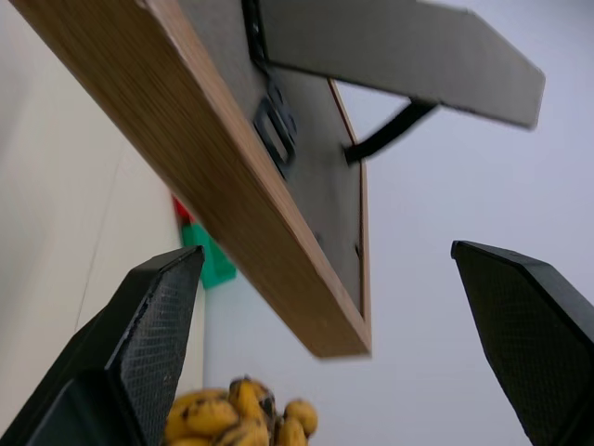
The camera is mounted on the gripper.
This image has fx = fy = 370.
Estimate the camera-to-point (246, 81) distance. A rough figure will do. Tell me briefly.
Roughly 0.10 metres from the viewpoint.
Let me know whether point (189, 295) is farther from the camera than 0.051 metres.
yes
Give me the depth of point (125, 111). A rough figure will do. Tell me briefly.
Roughly 0.08 metres.
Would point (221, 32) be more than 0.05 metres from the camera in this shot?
yes
